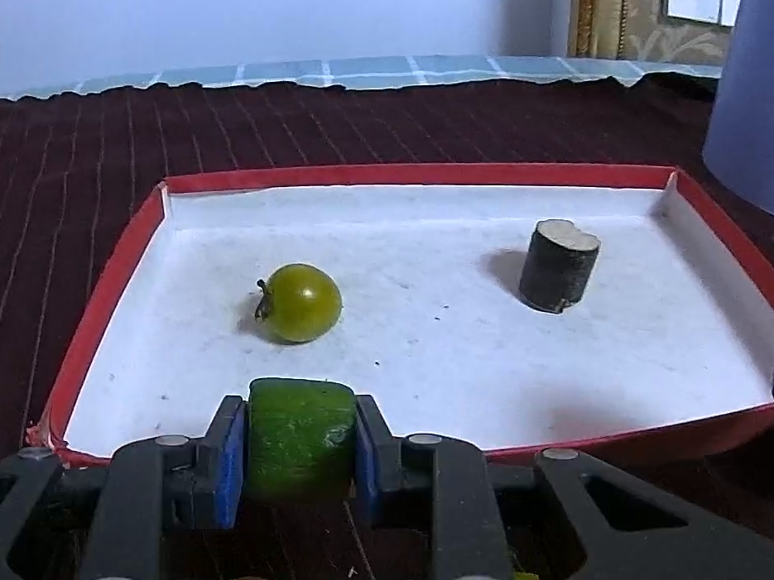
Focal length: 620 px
toward the red-rimmed white cardboard tray located at <659, 367>, the camera-relative depth direction for the dark green cylindrical fruit chunk located at <300, 423>: farther
versus the small green tomato located at <300, 304>, the dark green cylindrical fruit chunk located at <300, 423> in camera depth: closer
The small green tomato located at <300, 304> is placed, relative to the red-rimmed white cardboard tray located at <659, 367>, to the left in this shot.
The horizontal direction the red-rimmed white cardboard tray located at <659, 367> must move in the image to reach the dark green cylindrical fruit chunk located at <300, 423> is left.
For the small green tomato located at <300, 304> versus the dark green cylindrical fruit chunk located at <300, 423> in the camera frame, the vertical direction is up.
